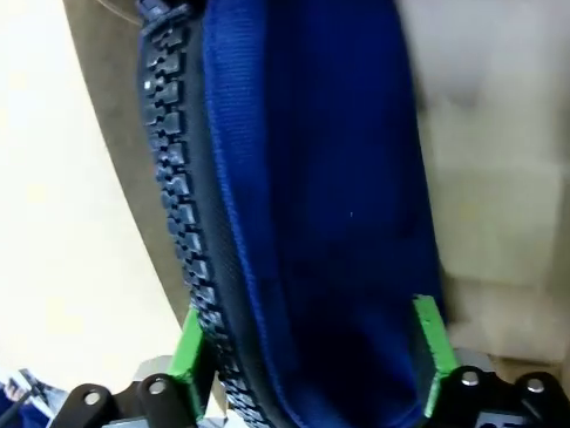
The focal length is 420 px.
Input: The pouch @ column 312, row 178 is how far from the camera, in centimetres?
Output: 12.6 centimetres
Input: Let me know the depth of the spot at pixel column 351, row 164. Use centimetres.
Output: 13.8 centimetres
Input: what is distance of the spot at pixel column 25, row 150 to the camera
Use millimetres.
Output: 157 millimetres
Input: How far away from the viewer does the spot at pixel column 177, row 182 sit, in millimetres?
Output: 109 millimetres
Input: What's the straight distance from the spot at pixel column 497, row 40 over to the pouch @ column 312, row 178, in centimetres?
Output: 9.5 centimetres
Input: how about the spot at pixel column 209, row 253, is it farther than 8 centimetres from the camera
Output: yep
